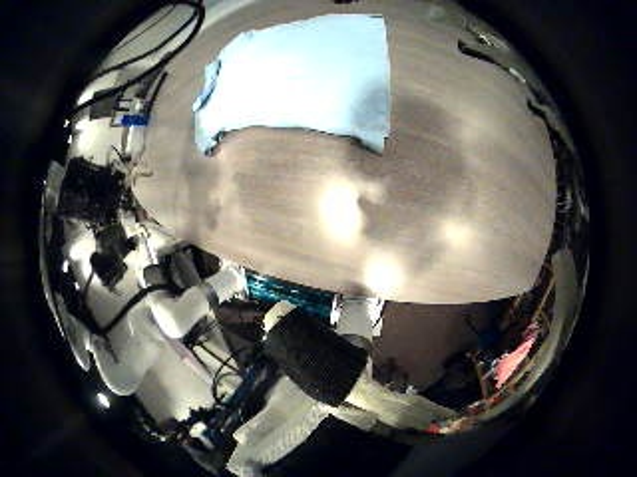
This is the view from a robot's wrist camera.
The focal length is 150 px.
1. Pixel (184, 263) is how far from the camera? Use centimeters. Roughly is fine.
119
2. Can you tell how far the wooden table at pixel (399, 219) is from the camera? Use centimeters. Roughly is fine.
24
